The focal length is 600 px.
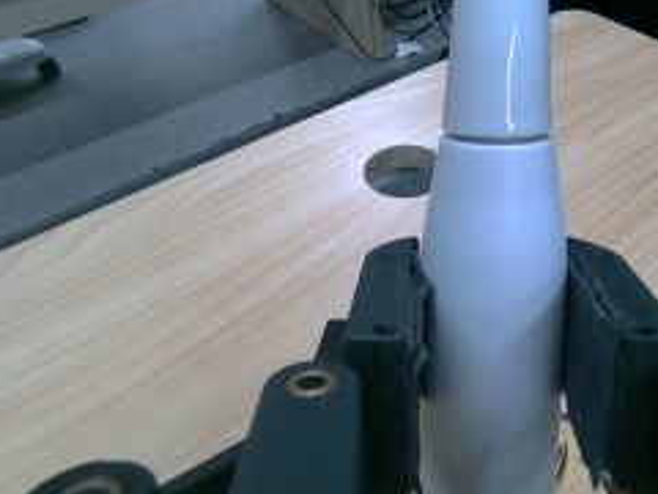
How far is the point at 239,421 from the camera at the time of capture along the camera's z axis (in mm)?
253

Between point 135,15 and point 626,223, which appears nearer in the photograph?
point 626,223

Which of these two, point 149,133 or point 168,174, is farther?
point 149,133

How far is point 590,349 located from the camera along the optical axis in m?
0.080

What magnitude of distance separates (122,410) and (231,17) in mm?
1828

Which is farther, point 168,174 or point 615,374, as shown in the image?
point 168,174

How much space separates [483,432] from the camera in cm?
9.1

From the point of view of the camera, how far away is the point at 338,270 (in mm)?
304

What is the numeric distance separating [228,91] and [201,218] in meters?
1.330

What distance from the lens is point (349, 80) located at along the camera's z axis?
1582 mm

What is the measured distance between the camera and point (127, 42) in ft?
6.092

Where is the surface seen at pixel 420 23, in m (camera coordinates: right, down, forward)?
(0.272, -0.655, 1.729)

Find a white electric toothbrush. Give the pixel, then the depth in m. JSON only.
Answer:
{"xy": [494, 267], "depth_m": 0.086}

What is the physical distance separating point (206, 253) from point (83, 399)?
0.091m

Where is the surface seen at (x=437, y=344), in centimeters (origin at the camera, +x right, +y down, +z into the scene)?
(1.7, 1.5, 9.3)

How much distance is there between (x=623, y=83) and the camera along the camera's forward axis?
0.390 metres

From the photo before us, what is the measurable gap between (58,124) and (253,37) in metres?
0.584

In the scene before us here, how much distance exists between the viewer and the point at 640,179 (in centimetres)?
32.1
